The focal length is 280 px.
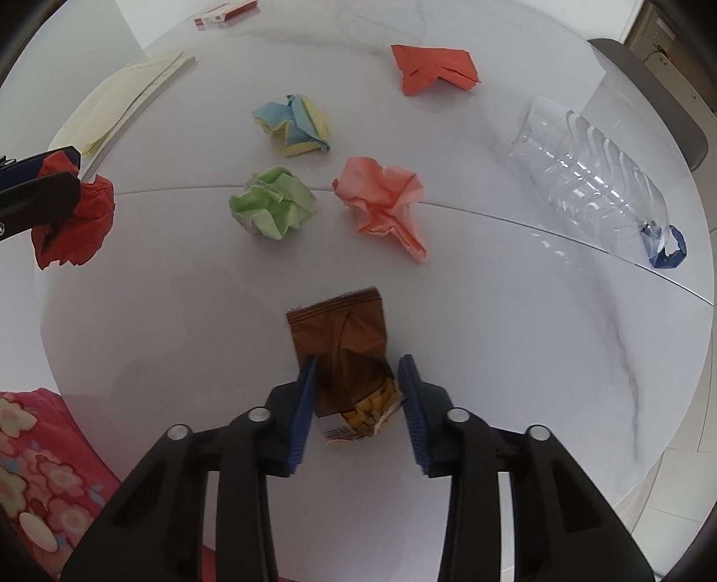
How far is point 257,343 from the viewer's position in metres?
0.132

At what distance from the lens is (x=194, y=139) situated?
0.171m

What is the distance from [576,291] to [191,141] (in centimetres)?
30.3

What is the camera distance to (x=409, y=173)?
0.411ft

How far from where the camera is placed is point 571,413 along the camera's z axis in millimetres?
115

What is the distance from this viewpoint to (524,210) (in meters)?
0.146

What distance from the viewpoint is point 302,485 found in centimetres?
11.4

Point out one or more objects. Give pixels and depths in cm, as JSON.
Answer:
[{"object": "brown snack wrapper", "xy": [345, 349], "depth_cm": 11.7}]

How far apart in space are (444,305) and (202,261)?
138 millimetres

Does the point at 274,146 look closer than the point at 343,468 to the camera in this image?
No

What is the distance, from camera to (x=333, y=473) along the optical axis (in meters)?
0.115

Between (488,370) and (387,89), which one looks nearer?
(488,370)

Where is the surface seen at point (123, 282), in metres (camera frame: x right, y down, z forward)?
(-0.167, -0.008, 0.144)

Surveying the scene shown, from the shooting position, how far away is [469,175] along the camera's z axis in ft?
0.500

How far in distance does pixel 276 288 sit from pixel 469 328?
0.329ft

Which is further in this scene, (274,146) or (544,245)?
(274,146)

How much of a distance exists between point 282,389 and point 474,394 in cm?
9.1

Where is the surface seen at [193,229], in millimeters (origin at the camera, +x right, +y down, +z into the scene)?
(-105, -41, 150)
